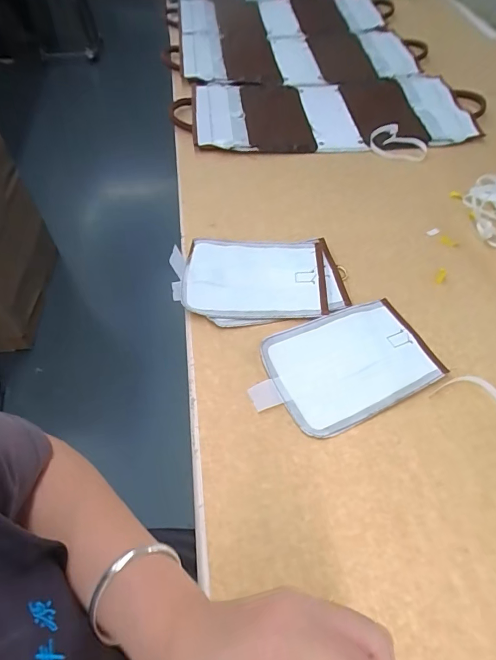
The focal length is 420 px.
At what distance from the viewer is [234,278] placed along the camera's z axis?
55.0cm

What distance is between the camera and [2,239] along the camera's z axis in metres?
1.475

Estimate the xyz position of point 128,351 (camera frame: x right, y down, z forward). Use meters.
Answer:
(-0.519, 0.096, 1.820)

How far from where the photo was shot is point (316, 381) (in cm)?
46.0

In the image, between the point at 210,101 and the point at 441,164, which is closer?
the point at 441,164

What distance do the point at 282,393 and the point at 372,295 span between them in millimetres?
186

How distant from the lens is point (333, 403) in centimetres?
44.8

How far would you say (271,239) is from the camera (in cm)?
60.1

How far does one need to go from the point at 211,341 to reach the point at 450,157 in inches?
21.38

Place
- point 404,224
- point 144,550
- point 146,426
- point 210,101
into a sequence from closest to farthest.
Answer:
point 144,550
point 404,224
point 210,101
point 146,426

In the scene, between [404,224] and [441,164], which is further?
[441,164]

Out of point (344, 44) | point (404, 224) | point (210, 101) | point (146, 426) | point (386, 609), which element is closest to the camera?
point (386, 609)

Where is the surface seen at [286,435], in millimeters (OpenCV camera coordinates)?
(39, 108, 429)

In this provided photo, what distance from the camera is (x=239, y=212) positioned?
61.8cm

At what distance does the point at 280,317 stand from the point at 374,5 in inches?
40.21

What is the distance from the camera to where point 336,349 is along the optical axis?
0.476m

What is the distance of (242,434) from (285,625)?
0.241m

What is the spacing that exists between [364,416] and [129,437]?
4.779 feet

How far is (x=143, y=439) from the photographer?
1.714 metres

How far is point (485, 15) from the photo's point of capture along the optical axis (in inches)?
40.00

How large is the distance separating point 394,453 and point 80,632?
1.007 feet

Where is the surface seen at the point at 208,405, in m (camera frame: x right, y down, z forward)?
(-0.042, 0.081, 0.446)

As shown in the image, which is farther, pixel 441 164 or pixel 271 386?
pixel 441 164
